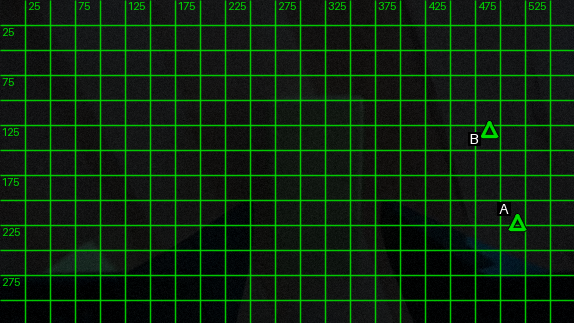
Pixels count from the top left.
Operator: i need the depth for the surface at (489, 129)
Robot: Approximately 11.7 cm.
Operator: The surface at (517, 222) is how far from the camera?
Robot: Approximately 12.5 cm.
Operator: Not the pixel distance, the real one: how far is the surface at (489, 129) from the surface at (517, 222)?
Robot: Approximately 4.4 cm.
